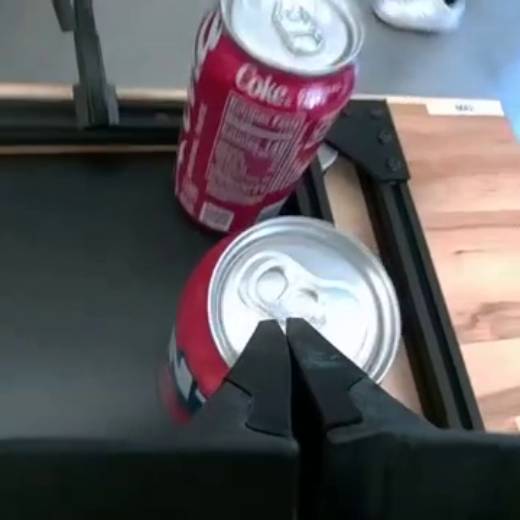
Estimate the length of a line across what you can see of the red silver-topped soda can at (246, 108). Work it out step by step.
Physical span: about 6.1 cm
Edges: (188, 99), (332, 123)
Span in the image = sqrt((332 - 188)^2 + (123 - 99)^2) = 146 px
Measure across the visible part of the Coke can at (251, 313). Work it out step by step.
Physical span: about 6.5 cm
Edges: (175, 328), (392, 287)
Span in the image = sqrt((392 - 175)^2 + (328 - 287)^2) = 221 px
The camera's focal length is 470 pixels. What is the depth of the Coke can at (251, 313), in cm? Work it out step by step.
Distance = focal length * physical span / span in the image = 470 * 6.5 / 221 = 13.8 cm
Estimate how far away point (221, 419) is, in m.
0.062
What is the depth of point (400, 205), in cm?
28.4
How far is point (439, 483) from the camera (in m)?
0.038
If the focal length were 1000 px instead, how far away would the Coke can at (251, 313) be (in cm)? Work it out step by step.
Distance = focal length * physical span / span in the image = 1000 * 6.5 / 221 = 29.4 cm
